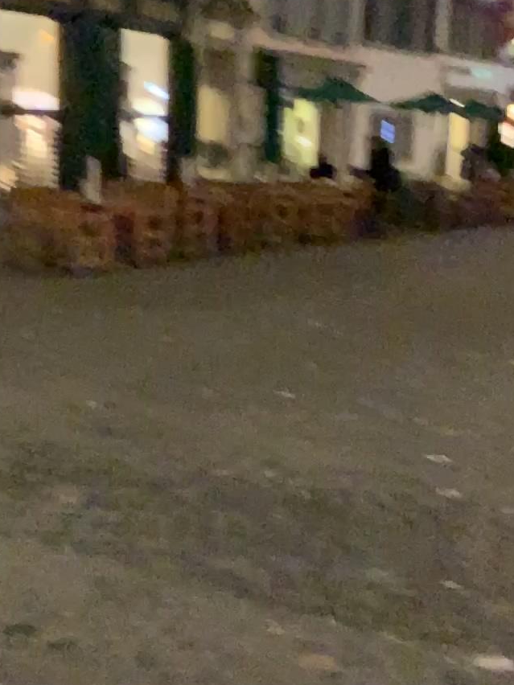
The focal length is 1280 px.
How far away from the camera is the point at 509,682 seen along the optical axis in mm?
3047

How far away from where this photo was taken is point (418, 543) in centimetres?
408

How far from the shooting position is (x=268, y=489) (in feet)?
15.3

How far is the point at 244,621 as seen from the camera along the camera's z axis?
11.2 ft
